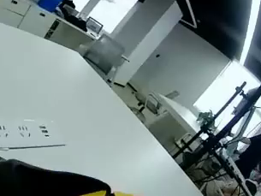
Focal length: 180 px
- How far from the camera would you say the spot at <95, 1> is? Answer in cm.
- 558.8 centimeters
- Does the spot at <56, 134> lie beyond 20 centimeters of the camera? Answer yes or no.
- yes
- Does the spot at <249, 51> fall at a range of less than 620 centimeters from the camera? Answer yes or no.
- yes
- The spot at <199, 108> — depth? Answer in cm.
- 453.5 centimeters
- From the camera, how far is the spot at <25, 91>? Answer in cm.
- 33.2 centimeters
